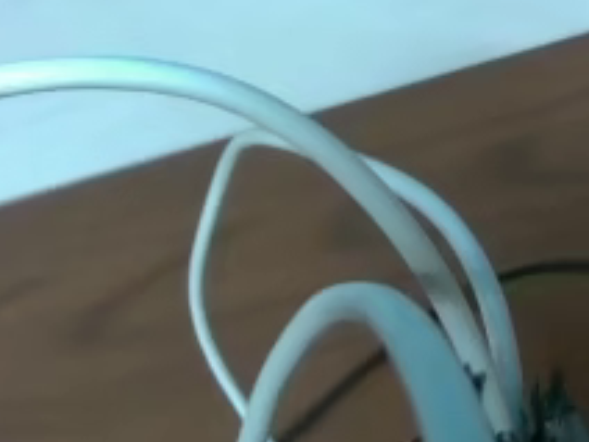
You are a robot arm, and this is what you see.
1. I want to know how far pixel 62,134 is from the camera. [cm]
Its depth is about 52.6 cm.
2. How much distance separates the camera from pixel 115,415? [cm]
Estimated at 44.8 cm.
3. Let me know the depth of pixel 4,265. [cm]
It's roughly 53.2 cm from the lens.
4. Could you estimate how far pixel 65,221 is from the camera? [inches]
The depth is 21.3 in.
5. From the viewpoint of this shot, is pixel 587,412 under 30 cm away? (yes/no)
No
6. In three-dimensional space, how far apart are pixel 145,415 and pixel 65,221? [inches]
Estimated: 5.7 in.
